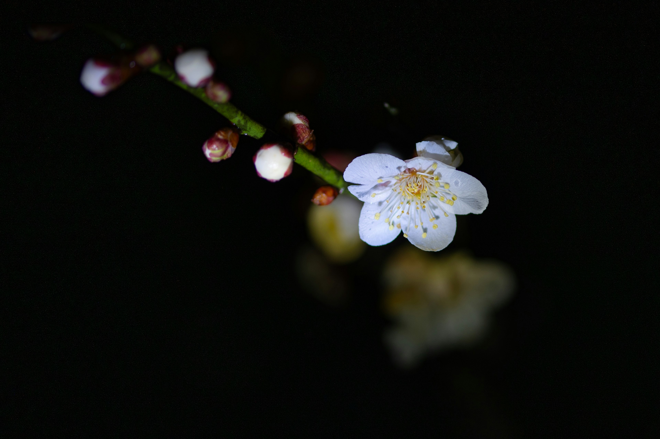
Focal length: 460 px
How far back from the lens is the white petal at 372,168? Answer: 8.5 centimetres
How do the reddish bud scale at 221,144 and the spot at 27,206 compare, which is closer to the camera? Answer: The reddish bud scale at 221,144
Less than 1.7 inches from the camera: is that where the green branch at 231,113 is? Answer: No
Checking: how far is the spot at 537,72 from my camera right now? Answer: 11.1 centimetres
